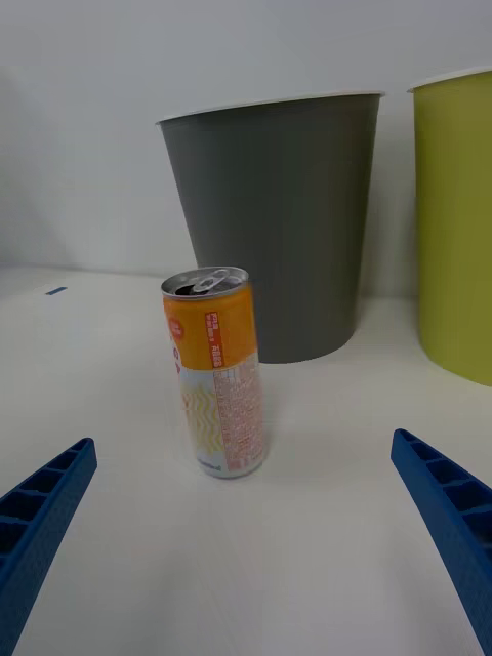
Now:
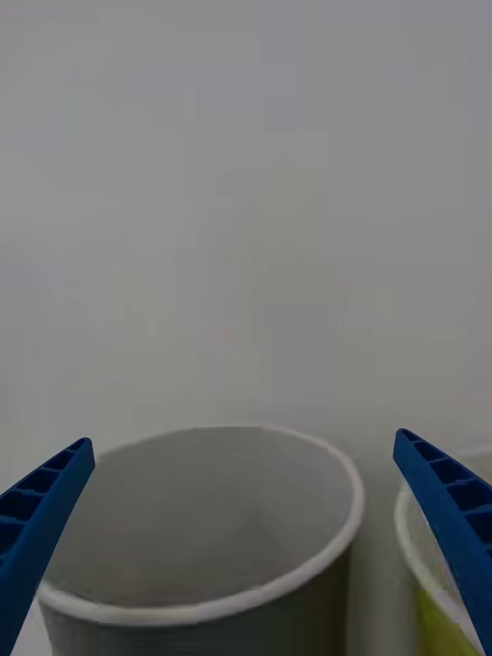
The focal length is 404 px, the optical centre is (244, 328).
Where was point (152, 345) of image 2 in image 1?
[209, 58]
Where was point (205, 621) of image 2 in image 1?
[295, 99]
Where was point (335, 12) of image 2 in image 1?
out of view
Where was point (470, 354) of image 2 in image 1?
out of view
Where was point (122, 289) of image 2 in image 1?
[179, 9]
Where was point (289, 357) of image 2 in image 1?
[326, 38]
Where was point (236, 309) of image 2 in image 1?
[283, 1]
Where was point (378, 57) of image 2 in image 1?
out of view
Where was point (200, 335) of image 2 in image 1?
[252, 36]
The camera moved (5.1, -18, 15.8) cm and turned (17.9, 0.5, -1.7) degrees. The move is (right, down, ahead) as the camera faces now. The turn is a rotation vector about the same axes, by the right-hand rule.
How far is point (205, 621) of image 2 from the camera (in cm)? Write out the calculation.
In image 1: (295, 99)
Lens distortion: small
Corrected for the turn = (295, 99) rotated by (-17.9, -0.5, 1.7) degrees = (290, 246)
Parallax in y = 246 - 621 = -375 px
Pixels from centre = 246 - 328 = -82 px
Depth = (focal length · move down - pixels from centre · move ahead) / parallax = (404 · (-18) - (-82) · 15.8) / (-375) = (-7272 - (-1295.6)) / (-375) = -5976.4 / (-375) = 15.9 cm
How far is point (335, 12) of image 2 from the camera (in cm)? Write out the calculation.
In image 1: out of view, so can't triangulate
Estimated depth ≈ 28.3 cm
